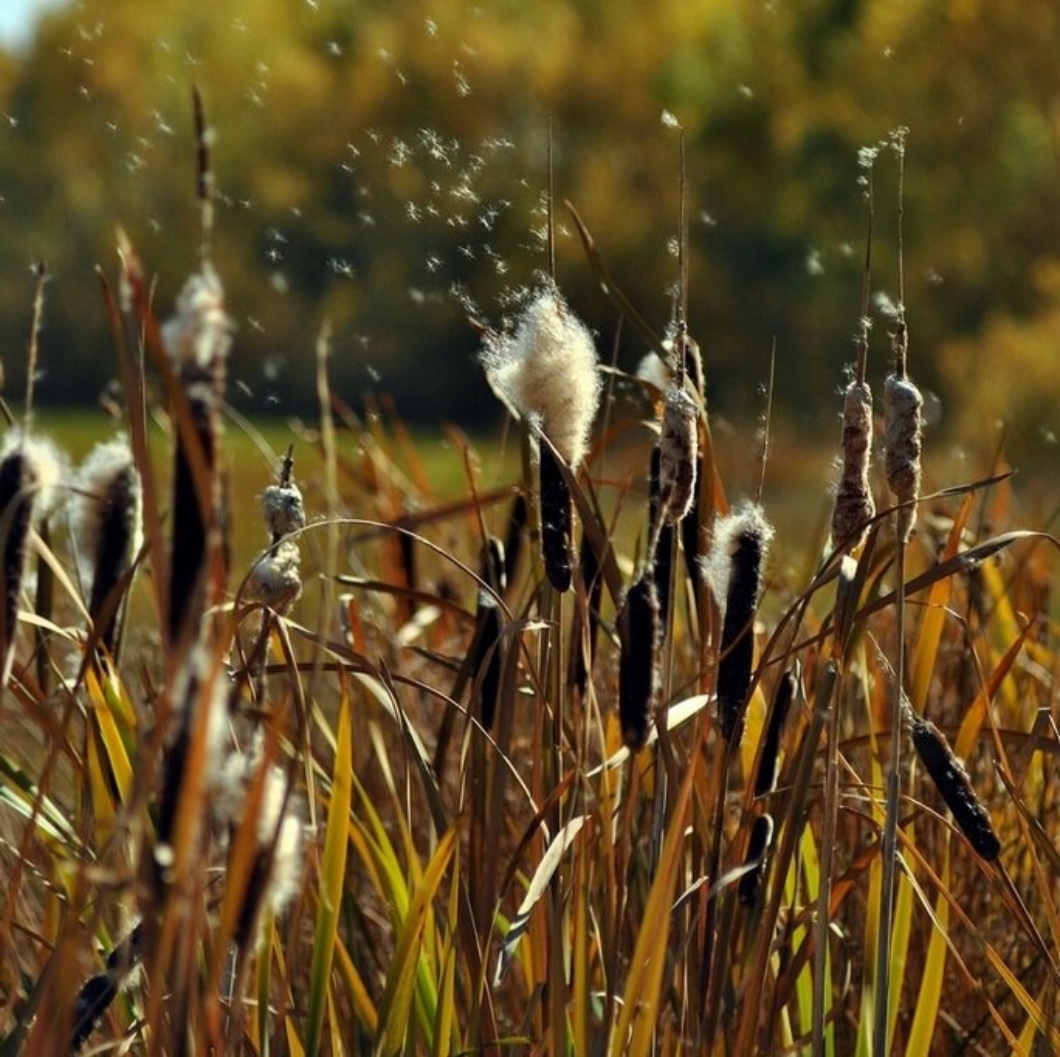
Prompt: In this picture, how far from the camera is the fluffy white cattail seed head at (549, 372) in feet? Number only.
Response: 6.3

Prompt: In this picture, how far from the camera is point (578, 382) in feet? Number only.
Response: 6.3

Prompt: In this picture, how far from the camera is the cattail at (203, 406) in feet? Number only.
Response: 4.4

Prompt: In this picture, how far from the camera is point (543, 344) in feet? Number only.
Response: 6.3

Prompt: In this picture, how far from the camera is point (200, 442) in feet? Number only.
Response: 4.4

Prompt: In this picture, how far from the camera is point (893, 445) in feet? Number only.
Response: 6.1

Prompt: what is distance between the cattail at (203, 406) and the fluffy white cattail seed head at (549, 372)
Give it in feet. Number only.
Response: 2.0

